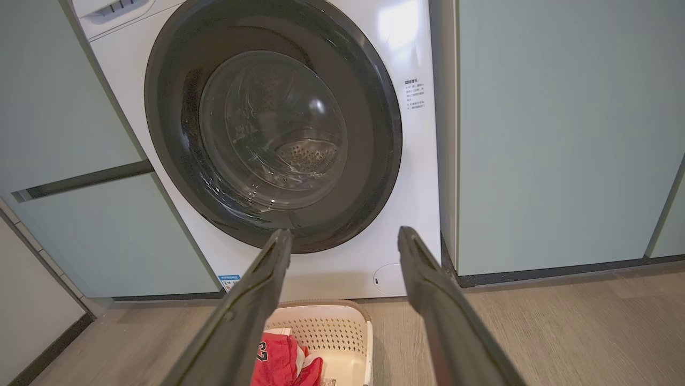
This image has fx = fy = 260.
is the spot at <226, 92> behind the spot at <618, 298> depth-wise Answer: no
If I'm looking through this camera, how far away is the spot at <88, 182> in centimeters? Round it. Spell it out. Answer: sixty-one centimetres
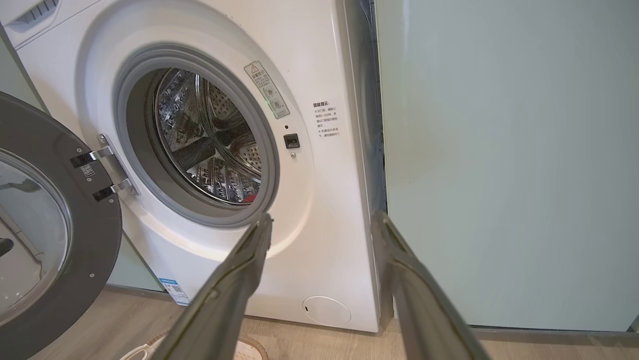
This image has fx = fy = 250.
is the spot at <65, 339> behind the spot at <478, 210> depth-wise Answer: yes
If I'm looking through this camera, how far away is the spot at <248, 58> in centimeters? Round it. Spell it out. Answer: thirty-three centimetres
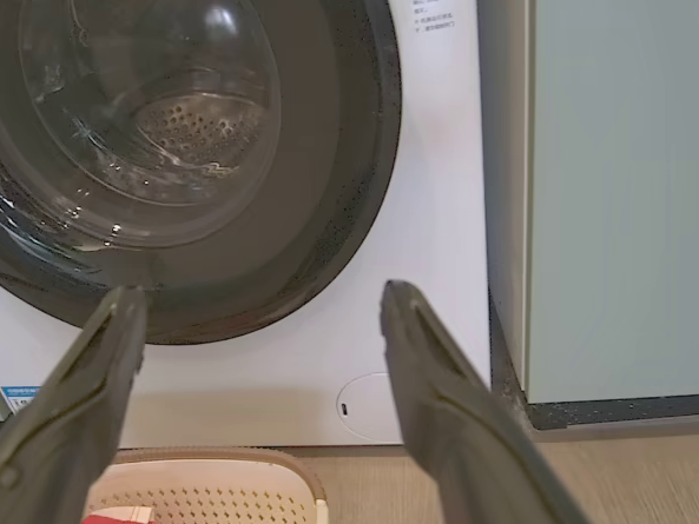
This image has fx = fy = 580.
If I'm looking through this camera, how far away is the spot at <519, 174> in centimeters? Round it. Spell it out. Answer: fifty-two centimetres
